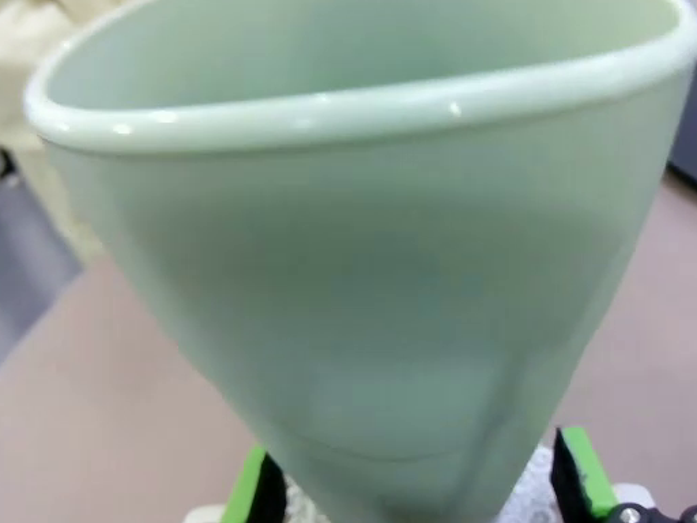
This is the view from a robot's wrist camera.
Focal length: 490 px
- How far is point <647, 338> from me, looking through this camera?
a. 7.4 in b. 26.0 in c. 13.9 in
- a
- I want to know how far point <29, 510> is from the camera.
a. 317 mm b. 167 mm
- b
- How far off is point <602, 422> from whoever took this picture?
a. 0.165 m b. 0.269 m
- a
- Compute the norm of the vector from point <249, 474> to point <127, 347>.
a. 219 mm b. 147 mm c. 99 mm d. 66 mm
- b
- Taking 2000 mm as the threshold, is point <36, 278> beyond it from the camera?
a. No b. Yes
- a
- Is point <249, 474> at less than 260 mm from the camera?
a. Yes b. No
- a
